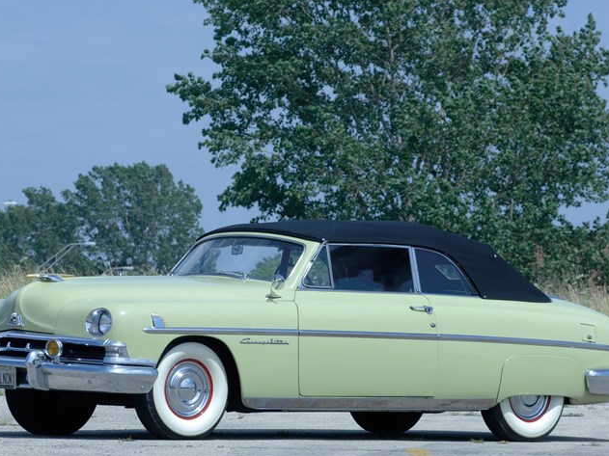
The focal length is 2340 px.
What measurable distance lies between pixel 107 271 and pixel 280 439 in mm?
16807

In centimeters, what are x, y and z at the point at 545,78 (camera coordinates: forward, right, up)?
(7894, 812, 504)

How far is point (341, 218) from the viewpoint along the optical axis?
78243 millimetres

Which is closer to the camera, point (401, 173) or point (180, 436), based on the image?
point (180, 436)

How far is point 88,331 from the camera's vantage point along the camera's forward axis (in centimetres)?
1668

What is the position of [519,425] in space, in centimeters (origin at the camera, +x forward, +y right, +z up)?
(1961, 180, -165)

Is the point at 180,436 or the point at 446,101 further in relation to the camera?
the point at 446,101

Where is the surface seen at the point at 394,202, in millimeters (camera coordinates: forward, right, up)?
(79466, 3042, 850)

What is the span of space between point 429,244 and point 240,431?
2619mm

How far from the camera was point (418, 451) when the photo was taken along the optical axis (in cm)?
1661

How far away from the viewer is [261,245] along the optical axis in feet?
62.6

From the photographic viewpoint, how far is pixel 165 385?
55.2 feet

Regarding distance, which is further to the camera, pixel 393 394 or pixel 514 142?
pixel 514 142

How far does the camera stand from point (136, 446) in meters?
16.1

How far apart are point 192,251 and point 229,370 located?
9.09ft

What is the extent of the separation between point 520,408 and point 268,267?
8.61 feet

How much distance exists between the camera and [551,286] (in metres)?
50.6

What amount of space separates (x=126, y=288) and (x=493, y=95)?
61.6m

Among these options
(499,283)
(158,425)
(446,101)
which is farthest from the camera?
(446,101)

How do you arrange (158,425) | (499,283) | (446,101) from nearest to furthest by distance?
(158,425), (499,283), (446,101)

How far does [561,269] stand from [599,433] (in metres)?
57.8

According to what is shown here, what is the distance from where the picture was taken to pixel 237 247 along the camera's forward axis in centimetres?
1919

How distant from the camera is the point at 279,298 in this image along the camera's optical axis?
708 inches
